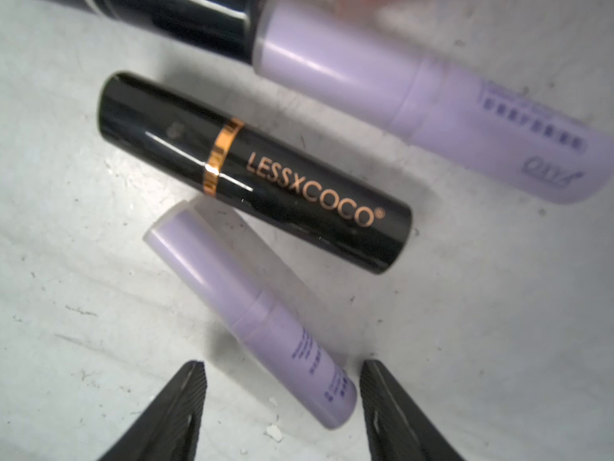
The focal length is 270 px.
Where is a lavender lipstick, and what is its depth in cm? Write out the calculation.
Pixel: (242, 310)
Edge pixels: (162, 217), (349, 416)
Size in pixels = sqrt((349 - 162)^2 + (416 - 217)^2) = 273 px
Physical size: about 8.4 cm
Depth = focal length * physical size / size in pixels = 270 * 8.4 / 273 = 8.3 cm
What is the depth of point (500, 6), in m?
0.063
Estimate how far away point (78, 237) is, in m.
0.095
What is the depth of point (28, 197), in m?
0.092
